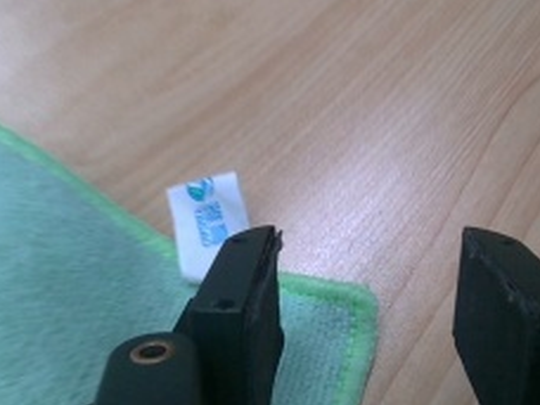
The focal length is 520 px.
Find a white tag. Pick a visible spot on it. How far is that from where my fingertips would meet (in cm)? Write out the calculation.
Where the fingertips would meet: at (382, 286), depth ≈ 11.2 cm
White tag: at (204, 200), depth ≈ 15.0 cm
Forward = object depth - fingertip depth = 15.0 - 11.2 = 3.8 cm
Right of the fingertips ≈ -4.8 cm
Down from the fingertips ≈ -2.5 cm
Straight-line distance = √(forward² + right² + down²) = √(3.8² + (-4.8)² + (-2.5)²) = 6.6 cm
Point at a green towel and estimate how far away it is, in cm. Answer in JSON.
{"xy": [3, 275], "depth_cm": 14.1}
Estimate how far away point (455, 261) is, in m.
0.146
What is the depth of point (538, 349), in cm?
7.5
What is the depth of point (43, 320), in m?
0.136
